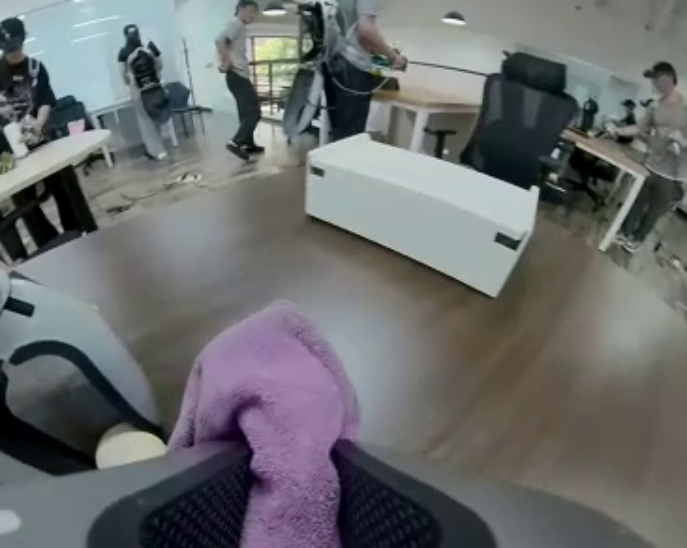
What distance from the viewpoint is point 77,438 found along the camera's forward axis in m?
0.125

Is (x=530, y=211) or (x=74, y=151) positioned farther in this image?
(x=74, y=151)

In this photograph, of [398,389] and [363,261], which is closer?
[398,389]

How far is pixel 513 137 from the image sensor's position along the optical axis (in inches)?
54.83

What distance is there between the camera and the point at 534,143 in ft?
4.340

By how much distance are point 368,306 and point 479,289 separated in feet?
0.392

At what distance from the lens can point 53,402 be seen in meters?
0.137

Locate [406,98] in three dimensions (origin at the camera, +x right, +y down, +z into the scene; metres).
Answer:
(0.433, -1.146, 1.744)

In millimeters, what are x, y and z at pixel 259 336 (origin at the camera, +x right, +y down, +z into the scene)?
(-34, 25, 110)

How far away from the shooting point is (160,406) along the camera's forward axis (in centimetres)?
15.8

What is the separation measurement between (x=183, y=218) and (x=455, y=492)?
16.06 inches

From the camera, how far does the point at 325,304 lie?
0.250m

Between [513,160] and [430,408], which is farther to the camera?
[513,160]

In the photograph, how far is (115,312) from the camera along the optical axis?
216 millimetres

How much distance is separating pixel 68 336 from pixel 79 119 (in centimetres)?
479.7

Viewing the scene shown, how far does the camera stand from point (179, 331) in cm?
21.0

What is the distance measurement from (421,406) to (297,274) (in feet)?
0.542

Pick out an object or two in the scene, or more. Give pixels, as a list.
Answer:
- purple cloth [265,464]
